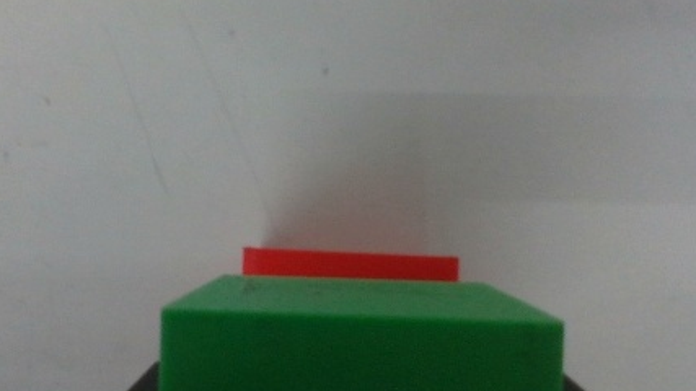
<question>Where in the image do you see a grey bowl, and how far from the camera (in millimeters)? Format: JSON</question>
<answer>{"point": null, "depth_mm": null}</answer>
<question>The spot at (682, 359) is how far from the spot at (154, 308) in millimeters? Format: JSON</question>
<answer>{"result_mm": 150}</answer>
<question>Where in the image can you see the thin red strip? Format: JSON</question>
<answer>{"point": [351, 264]}</answer>
